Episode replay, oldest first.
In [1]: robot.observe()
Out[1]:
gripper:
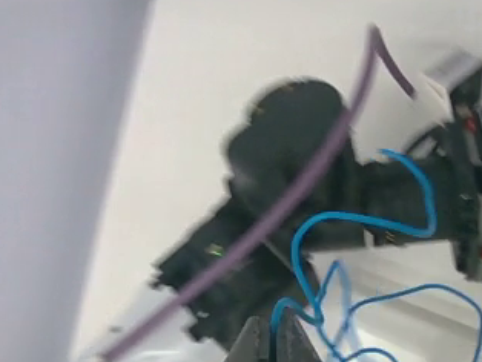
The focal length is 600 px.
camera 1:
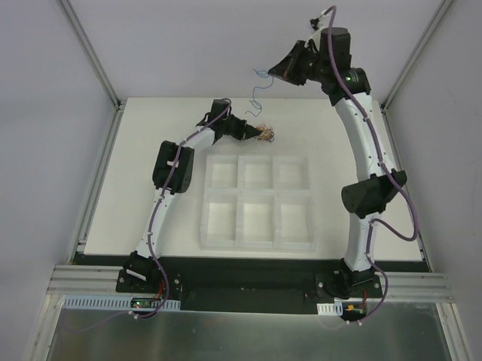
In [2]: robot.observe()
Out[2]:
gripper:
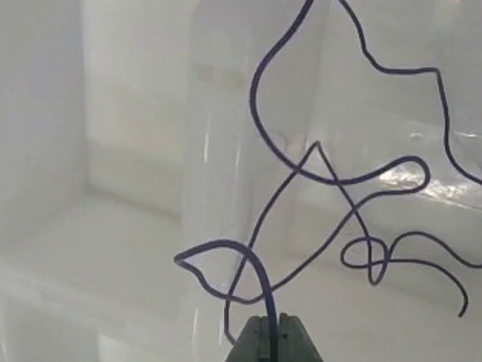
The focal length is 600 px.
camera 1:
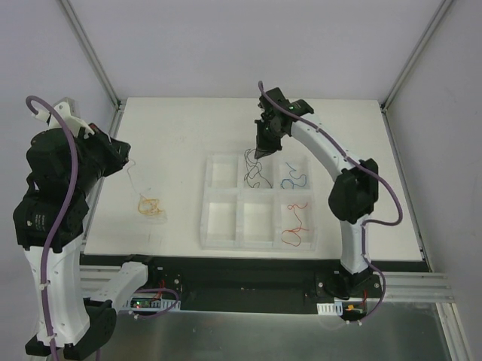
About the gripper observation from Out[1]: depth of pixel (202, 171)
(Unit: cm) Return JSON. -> {"value_cm": 66.1}
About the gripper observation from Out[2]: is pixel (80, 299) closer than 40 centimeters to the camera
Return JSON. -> {"value": true}
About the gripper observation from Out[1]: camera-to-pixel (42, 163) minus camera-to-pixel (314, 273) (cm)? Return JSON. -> {"value_cm": 42.7}
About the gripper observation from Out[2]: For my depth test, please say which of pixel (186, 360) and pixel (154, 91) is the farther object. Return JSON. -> {"value": "pixel (154, 91)"}
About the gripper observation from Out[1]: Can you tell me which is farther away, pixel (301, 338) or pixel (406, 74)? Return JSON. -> {"value": "pixel (406, 74)"}
